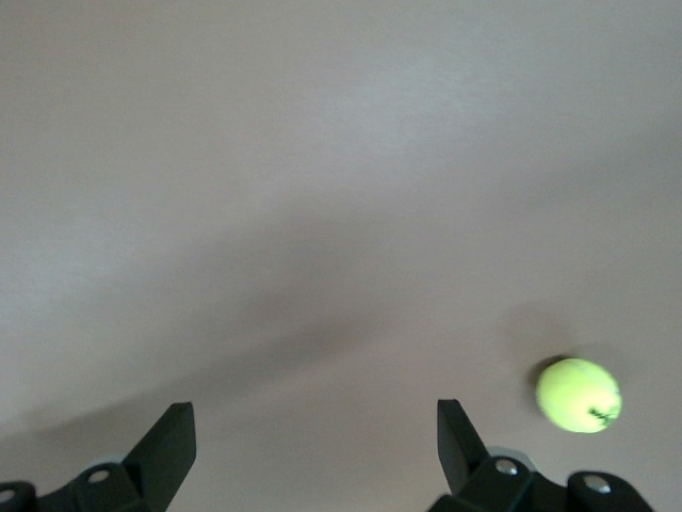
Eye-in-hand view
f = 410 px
Q1. In this picture, how far from the camera is pixel column 176, row 177?
A. 1.30m
B. 0.39m
C. 0.58m
D. 0.87m
A1. B

Q2. I'd like the distance from the camera to pixel column 169, row 299.
A. 1.92m
B. 0.41m
C. 0.89m
A2. B

Q3. What's the camera depth reading for pixel column 474, row 185?
A. 0.39m
B. 0.26m
A3. A

Q4. What's the depth of pixel column 276, row 192 in this frame?
A. 0.15m
B. 0.39m
C. 0.62m
D. 0.24m
A4. B

